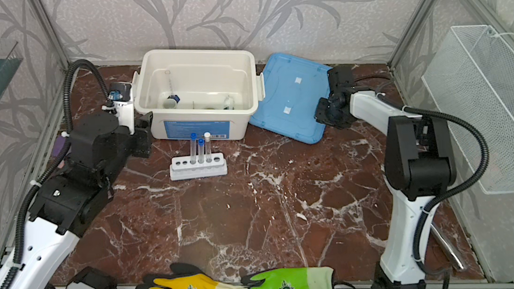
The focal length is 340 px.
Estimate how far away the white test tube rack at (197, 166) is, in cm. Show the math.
Edge pixels: (168, 168), (226, 164)
Real span ≈ 15.9 cm
Span in pixels = √((226 - 168)² + (168 - 164)²) = 58 px
Distance = focal length · real span / span in pixels = 340 · 15.9 / 58 = 93.2 cm
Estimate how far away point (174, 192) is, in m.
0.941
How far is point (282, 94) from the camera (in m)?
1.155
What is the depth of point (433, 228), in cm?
85.1
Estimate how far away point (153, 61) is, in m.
1.041
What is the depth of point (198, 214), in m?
0.896
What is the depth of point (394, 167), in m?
0.598
